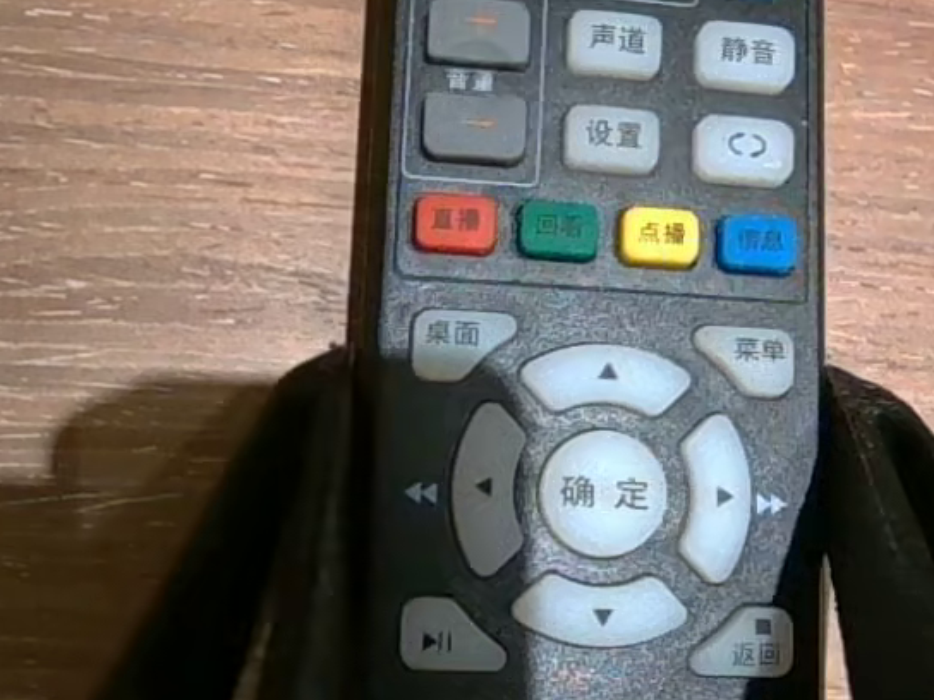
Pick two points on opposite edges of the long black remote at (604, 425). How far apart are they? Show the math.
Physical size ≈ 3.8 cm
Endpoints: (359, 425), (818, 425)
Apparent size = 818 − 359 = 459 px
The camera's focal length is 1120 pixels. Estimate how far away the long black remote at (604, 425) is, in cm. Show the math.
Distance = focal length × physical size ÷ apparent size = 1120 × 3.8 ÷ 459 = 9.3 cm
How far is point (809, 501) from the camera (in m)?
0.09
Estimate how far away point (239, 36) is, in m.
0.13
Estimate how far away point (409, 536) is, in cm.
8.8
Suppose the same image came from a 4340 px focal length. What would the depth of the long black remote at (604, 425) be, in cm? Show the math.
Distance = focal length × physical size ÷ apparent size = 4340 × 3.8 ÷ 459 = 35.9 cm
